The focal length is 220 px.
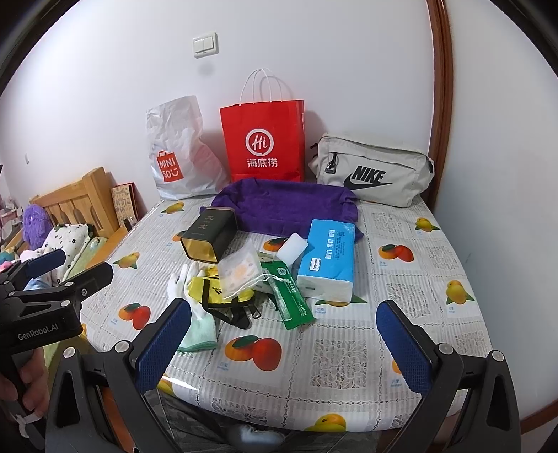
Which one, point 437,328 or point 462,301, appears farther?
point 462,301

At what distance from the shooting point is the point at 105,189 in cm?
83.2

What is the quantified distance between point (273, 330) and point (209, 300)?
0.109 m

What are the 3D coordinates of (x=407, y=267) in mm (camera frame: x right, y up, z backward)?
(262, -80, -385)

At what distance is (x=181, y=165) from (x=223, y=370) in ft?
1.804

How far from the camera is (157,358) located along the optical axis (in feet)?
0.218

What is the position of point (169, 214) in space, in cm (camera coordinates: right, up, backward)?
(-34.0, 4.2, -62.1)

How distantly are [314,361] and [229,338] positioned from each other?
0.431 ft

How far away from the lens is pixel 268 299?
0.355 metres

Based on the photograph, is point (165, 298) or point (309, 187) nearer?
point (165, 298)

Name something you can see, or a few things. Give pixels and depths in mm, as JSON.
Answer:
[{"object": "yellow pouch", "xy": [208, 291], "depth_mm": 328}, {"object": "tissue pack", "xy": [327, 261], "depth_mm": 340}]

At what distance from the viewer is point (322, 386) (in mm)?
225

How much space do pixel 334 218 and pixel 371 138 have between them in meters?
0.278

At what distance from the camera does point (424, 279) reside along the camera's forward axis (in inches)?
13.99

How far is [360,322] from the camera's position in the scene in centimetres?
30.1

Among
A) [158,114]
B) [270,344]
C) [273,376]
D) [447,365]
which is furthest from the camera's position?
[158,114]

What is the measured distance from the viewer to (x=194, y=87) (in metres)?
0.628

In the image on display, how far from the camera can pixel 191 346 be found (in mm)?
272
